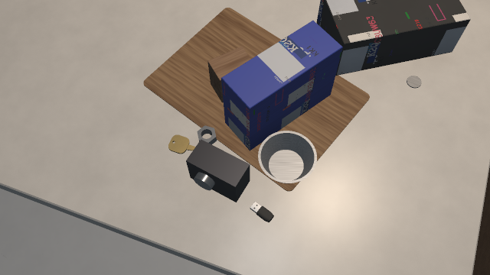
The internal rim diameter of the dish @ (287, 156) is 7.4 cm.
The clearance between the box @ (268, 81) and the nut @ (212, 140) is 2.2 cm.
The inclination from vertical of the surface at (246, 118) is 0°.
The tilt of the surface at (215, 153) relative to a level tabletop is 0°.
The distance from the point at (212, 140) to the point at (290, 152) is 11.5 cm.
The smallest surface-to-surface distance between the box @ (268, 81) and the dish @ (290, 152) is 1.0 cm.
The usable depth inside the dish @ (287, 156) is 2.9 cm.
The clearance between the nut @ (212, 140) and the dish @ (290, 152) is 7.1 cm.
